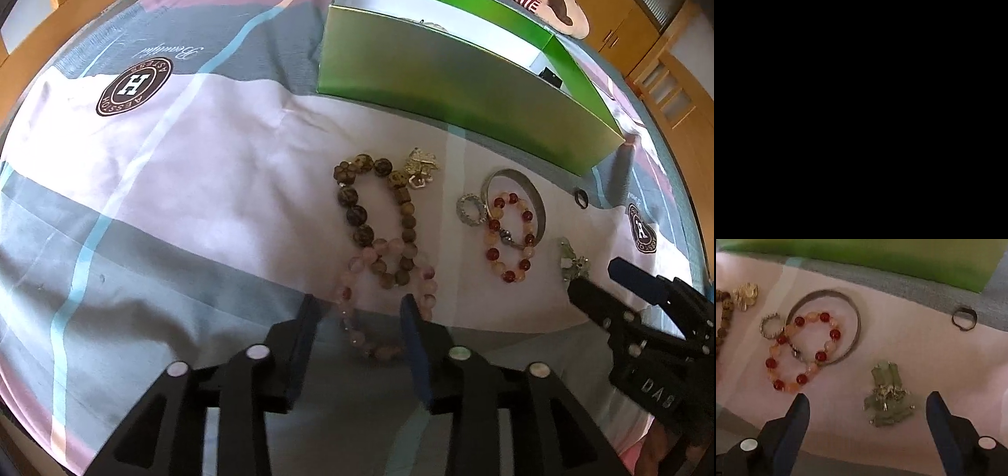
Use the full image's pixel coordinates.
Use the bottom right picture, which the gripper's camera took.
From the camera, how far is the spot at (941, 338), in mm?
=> 170
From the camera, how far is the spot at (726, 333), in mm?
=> 178
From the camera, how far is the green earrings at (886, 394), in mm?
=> 156
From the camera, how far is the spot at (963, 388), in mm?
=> 156
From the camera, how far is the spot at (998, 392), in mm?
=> 152
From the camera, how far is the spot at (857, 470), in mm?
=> 139
